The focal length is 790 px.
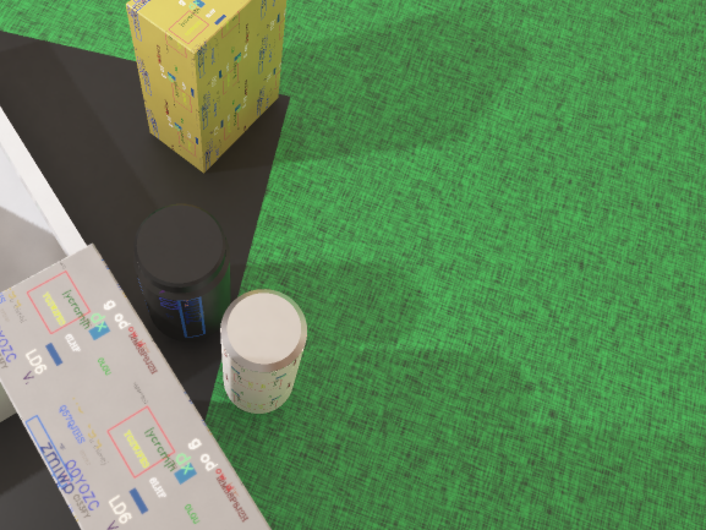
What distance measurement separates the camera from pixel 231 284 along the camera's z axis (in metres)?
0.625

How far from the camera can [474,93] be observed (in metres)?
0.726

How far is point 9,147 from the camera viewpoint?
1.843ft

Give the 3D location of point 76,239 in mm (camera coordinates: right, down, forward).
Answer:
(-194, -18, 543)

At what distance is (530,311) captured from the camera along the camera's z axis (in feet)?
2.140

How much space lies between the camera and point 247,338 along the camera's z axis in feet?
1.552

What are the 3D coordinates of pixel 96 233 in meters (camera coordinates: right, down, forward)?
(-0.207, -0.026, 0.626)

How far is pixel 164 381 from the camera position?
0.981ft

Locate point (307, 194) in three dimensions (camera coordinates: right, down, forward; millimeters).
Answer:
(-39, -60, 665)

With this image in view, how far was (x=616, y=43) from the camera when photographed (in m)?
0.769

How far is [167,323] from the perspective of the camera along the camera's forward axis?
1.847ft

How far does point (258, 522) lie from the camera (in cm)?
28.5
